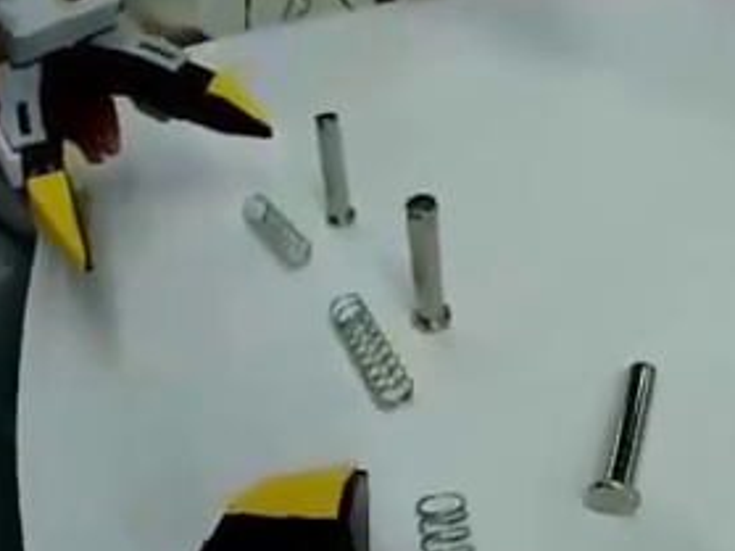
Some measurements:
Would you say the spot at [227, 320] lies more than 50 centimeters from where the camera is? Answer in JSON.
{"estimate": false}
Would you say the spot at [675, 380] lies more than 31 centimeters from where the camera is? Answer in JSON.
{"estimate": false}
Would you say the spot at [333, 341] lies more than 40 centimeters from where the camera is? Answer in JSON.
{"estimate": false}
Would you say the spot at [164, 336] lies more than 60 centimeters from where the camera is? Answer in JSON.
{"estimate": false}
